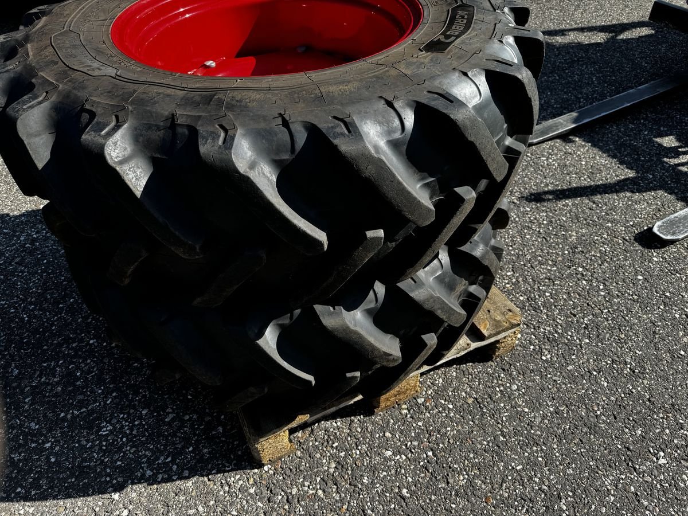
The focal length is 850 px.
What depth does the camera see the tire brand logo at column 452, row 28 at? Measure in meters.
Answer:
2.061 meters
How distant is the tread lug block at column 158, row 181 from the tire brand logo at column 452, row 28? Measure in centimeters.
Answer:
82.9 centimeters
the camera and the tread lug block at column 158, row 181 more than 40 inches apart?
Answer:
yes
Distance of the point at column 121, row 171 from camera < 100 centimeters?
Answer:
no
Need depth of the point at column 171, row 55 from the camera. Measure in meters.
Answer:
2.452 meters
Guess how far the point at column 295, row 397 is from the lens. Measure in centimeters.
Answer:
219.7 centimeters
